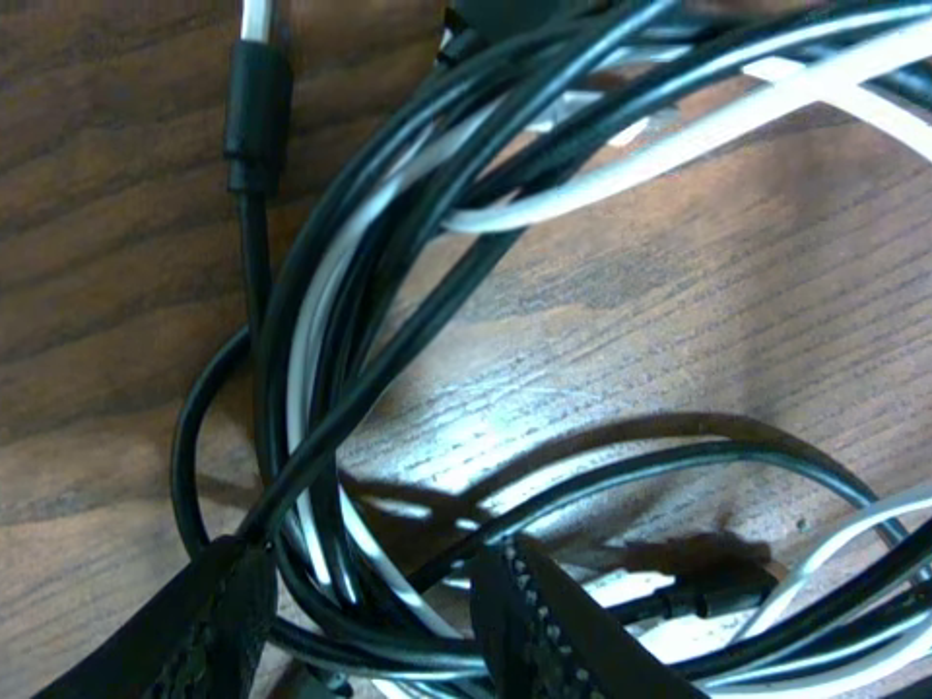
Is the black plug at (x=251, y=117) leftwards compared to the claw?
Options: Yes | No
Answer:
Yes
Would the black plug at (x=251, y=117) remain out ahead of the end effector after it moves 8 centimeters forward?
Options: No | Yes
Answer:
No
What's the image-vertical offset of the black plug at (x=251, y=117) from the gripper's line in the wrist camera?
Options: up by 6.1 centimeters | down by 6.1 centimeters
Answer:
up by 6.1 centimeters
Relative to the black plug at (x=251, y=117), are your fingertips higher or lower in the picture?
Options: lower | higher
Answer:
lower
